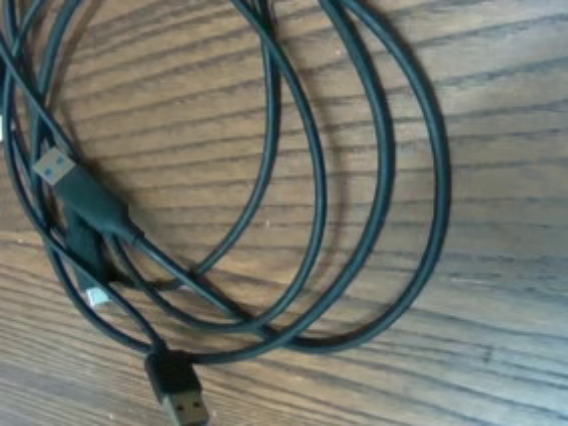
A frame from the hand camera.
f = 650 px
* **camera depth of the spot at (65,57) (inches):** 9.6
* **closest between the spot at (518,288) and the black USB plug located at (181,394):** spot at (518,288)
* **real distance the spot at (225,177) to the black USB plug located at (181,394) (inches):** 3.3
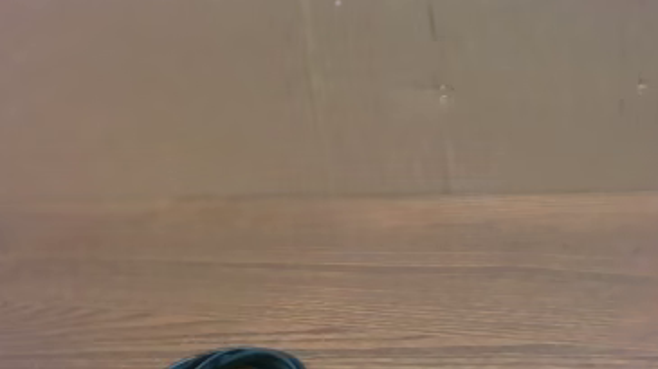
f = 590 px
* **camera depth of the brown cardboard wall located at (529,44) (inches):** 22.0
* **closest between the spot at (80,215) and the spot at (338,362):** spot at (338,362)
* **real distance the spot at (413,152) to the brown cardboard wall located at (529,44) (inches):** 6.6
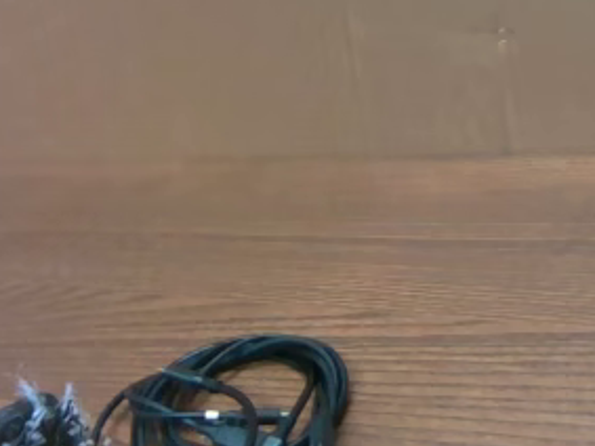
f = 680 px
* **camera depth of the spot at (38,314) (inches):** 22.4
* **closest between the spot at (522,341) and the spot at (385,91):** spot at (522,341)
* **real distance the spot at (331,430) to the spot at (551,26) (inches):** 15.6
